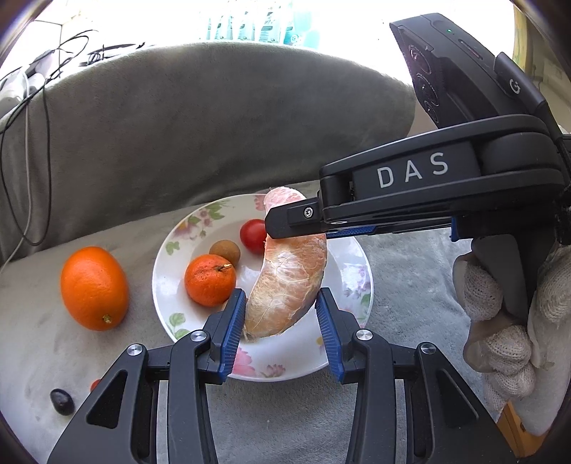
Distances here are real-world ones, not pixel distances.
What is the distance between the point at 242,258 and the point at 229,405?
128 mm

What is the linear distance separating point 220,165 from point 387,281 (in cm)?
23.6

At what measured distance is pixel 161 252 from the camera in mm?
160

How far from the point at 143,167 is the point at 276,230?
0.192 meters

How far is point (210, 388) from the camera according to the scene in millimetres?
122

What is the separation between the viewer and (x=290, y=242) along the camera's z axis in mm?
129

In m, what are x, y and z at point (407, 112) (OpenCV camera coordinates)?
(0.233, -0.233, 0.309)

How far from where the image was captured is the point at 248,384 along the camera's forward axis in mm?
128

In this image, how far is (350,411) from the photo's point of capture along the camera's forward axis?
0.116 meters

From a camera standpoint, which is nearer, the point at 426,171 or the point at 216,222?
the point at 426,171

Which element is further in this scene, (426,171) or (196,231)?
(196,231)

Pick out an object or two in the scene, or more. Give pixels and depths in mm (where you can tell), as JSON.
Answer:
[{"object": "floral plate", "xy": [162, 278], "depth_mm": 148}, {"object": "tangerine", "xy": [210, 280], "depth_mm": 146}, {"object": "peeled citrus segment", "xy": [286, 282], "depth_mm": 119}, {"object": "grey blanket", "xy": [410, 271], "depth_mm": 217}, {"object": "dark grape", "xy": [62, 402]}, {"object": "small brown fruit", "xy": [224, 252], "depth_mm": 179}]

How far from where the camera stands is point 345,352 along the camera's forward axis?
0.070 meters

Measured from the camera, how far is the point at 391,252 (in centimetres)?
23.5

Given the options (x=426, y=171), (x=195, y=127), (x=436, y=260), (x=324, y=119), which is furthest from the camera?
(x=324, y=119)

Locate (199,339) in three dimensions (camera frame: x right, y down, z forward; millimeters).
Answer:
(-32, 39, 73)

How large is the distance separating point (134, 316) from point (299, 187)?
25.4 centimetres

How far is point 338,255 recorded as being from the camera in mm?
197
